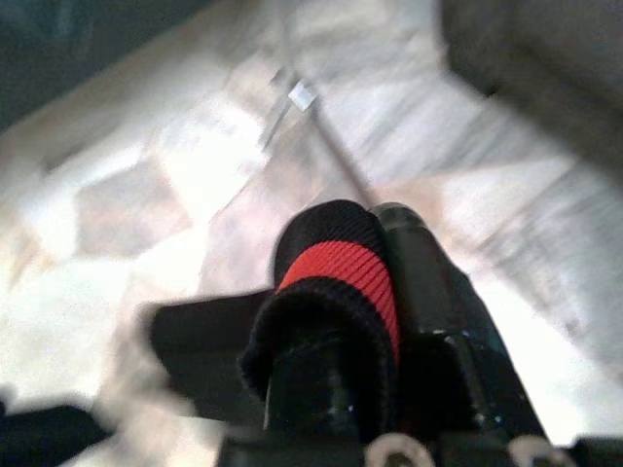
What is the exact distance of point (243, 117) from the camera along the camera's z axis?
3.340ft

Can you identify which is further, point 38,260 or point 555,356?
point 38,260

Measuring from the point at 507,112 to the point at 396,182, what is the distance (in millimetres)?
310

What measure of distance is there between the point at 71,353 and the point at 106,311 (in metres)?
0.107

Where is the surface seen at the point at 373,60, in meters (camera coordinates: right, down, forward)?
(0.159, -0.435, 1.017)

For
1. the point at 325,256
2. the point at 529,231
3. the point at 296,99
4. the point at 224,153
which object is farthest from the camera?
the point at 224,153

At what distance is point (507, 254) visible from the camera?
0.759 metres

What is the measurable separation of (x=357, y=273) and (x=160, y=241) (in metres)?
0.921

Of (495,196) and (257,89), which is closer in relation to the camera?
(495,196)

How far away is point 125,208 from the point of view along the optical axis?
96.1 centimetres

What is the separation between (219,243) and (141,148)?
380mm

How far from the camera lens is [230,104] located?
3.427ft

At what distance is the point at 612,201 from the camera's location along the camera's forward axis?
0.786 m

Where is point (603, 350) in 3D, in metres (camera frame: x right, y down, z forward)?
(0.490, 0.206, 0.659)

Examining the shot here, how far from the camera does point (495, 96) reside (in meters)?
0.901

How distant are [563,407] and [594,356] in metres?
0.103

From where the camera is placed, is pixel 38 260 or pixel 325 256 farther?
pixel 38 260

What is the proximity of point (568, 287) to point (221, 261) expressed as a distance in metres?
0.681

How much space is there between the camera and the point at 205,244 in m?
0.884

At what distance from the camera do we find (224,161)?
3.181ft

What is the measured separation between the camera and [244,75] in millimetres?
1080

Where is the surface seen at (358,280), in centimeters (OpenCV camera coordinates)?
(0.7, 0.8, 5.8)

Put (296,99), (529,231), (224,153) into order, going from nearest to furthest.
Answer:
(296,99), (529,231), (224,153)
